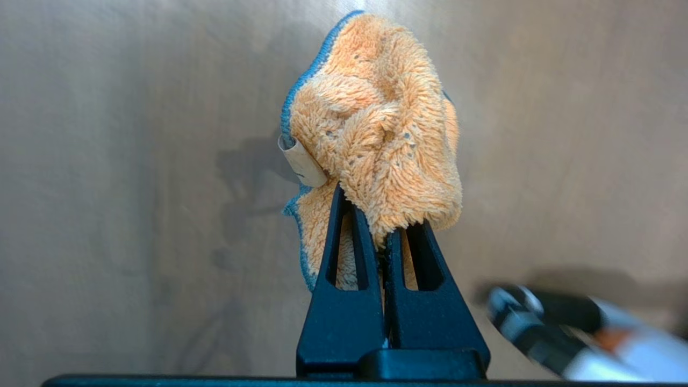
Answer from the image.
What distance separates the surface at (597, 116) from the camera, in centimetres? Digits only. 32.0
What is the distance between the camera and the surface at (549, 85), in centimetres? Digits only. 30.4
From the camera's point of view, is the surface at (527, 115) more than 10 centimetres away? yes
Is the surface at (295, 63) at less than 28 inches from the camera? yes
